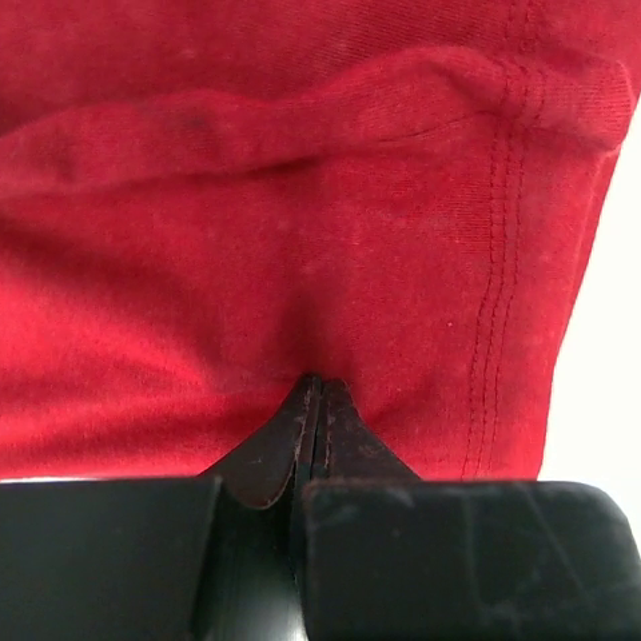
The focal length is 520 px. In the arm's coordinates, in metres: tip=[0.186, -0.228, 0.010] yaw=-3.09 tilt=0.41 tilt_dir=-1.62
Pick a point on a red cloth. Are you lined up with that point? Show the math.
Red cloth: at (187, 203)
Spot straight below the gripper: (326, 384)
Gap right in the image: about -0.031 m
Gap up in the image: about 0.053 m
Image right, in the arm's axes = (cos(yaw), sin(yaw)) = (cos(-3.09), sin(-3.09)) = (-0.999, -0.052)
Image up, in the arm's axes = (-sin(yaw), cos(yaw)) = (0.052, -0.999)
Move = gap right * image right + gap up * image up = -0.031 * (-0.999, -0.052) + 0.053 * (0.052, -0.999) = (0.034, -0.051) m
New position = tip + move = (0.186, -0.228) + (0.034, -0.051) = (0.220, -0.279) m
Distance to move = sqrt(0.034^2 + (-0.051)^2) = 0.061 m
Lined up (within 0.02 m)? 0.061 >= 0.02, so no
